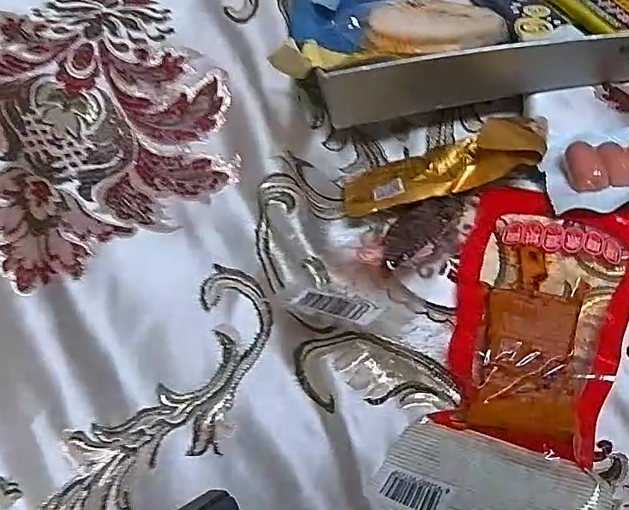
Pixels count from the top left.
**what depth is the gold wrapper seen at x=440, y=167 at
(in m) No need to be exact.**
That's 0.29 m.

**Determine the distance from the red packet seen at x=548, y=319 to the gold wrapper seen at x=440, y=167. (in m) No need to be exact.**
About 0.10 m.

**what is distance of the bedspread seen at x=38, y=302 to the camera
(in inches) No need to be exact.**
9 in.

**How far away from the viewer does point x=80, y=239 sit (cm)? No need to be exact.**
Close to 26 cm.

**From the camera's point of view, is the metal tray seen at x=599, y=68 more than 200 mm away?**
Yep

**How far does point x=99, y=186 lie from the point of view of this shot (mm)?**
Around 274 mm.

